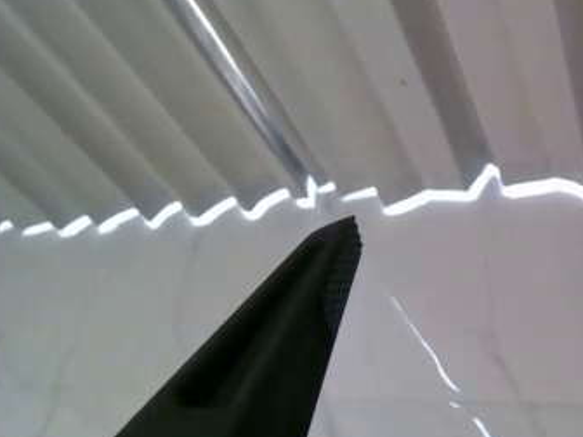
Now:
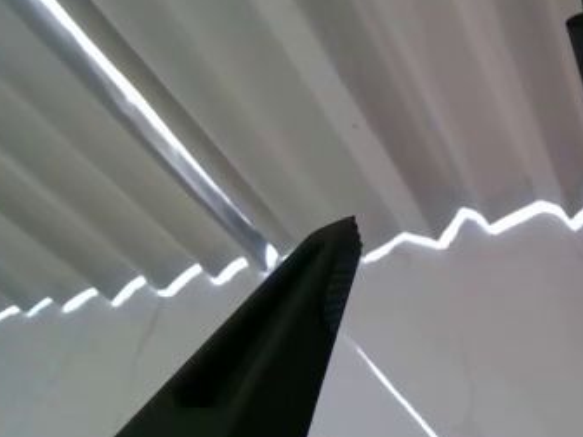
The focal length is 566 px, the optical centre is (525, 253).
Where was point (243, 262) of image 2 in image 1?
[283, 194]
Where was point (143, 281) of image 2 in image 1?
[179, 207]
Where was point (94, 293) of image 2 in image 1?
[135, 214]
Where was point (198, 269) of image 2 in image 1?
[233, 202]
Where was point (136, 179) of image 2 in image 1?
[196, 109]
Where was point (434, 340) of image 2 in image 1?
[456, 272]
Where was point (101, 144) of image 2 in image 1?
[170, 76]
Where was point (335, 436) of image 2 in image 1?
[367, 346]
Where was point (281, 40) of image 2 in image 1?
out of view
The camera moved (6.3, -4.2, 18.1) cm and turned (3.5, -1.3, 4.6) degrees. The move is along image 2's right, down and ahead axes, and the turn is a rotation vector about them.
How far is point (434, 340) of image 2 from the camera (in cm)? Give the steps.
Match in image 1: (456, 272)
Lens distortion: small
With the camera's turn undone = (456, 272) rotated by (-3.5, 1.3, -4.6) degrees = (472, 312)
Shift in x = 472 − 434 = 38 px
Pixels from centre = 472 − 525 = -53 px
Depth = (focal length × move right − pixels from centre × move ahead) ÷ shift = (566 × 6.3 − (-53) × 18.1) ÷ 38 = (3565.8 − (-959.3)) ÷ 38 = 4525.1 ÷ 38 = 119.1 cm
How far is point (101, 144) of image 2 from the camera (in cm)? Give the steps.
Match in image 1: (170, 76)
Lens distortion: small
With the camera's turn undone = (170, 76) rotated by (-3.5, 1.3, -4.6) degrees = (182, 143)
Shift in x = 182 − 101 = 81 px
Pixels from centre = 182 − 525 = -343 px
Depth = (focal length × move right − pixels from centre × move ahead) ÷ shift = (566 × 6.3 − (-343) × 18.1) ÷ 81 = (3565.8 − (-6208.3)) ÷ 81 = 9774.1 ÷ 81 = 120.7 cm
